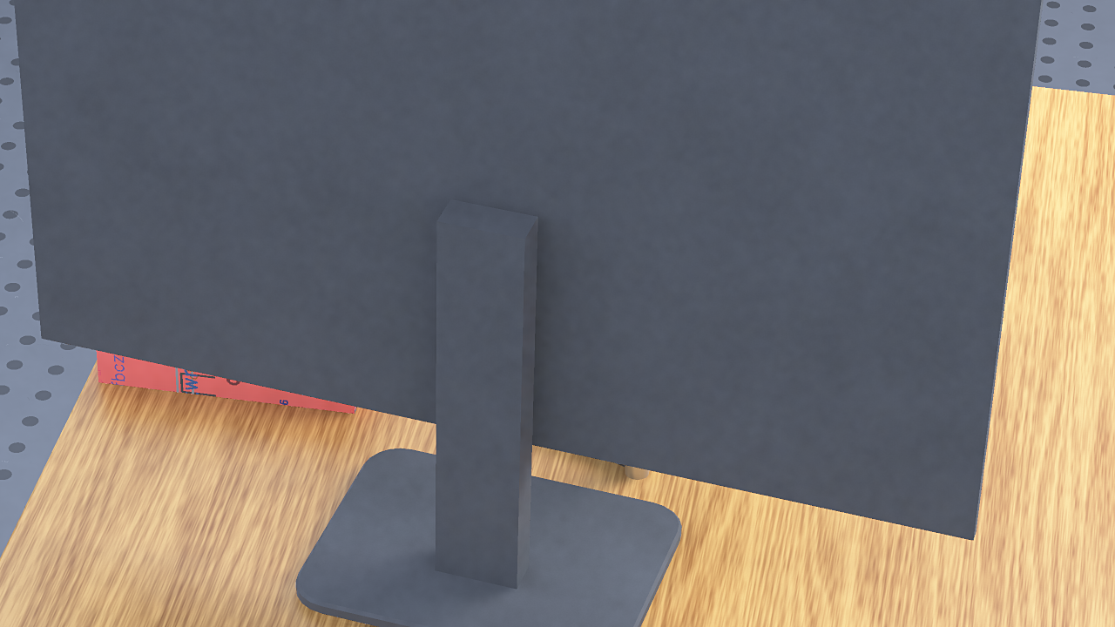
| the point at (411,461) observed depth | 2.23 meters |
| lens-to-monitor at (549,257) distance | 2.00 meters |
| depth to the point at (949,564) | 2.17 meters |
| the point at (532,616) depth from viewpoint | 2.10 meters |
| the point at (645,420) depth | 2.05 meters |
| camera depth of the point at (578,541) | 2.16 meters |
